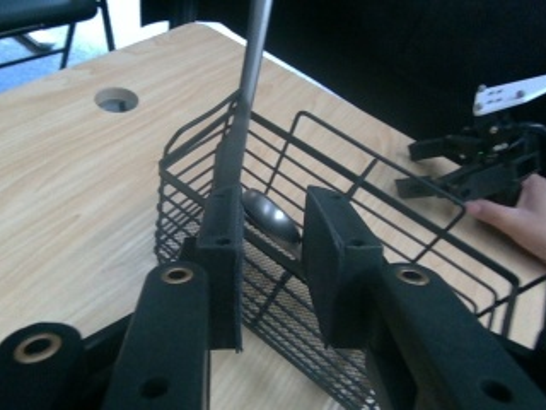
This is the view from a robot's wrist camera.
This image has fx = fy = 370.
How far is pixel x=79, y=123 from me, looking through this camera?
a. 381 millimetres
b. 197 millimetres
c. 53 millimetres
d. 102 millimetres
a
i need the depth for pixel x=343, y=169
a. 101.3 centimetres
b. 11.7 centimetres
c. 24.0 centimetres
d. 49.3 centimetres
c
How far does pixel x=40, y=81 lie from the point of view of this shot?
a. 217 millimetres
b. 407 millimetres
b
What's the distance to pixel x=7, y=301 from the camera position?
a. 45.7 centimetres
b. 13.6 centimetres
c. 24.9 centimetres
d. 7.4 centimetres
c
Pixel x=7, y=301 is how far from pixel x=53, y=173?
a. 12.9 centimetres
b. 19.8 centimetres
a
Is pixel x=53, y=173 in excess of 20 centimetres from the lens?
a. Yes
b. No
a
